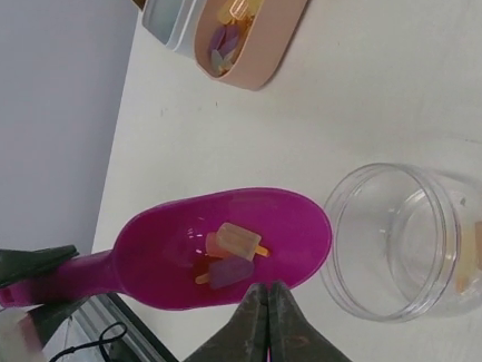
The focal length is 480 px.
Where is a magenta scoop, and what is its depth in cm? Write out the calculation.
Pixel: (146, 268)
Opposite edges: (152, 208), (172, 308)
Span in pixels = √((172 - 152)² + (308 - 208)²) = 102 px
Real span ≈ 5.6 cm
Distance = focal length × real span / span in pixels = 480 × 5.6 / 102 = 26.4 cm
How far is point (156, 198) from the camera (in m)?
0.60
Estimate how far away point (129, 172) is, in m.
0.68
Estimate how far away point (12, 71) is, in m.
0.68
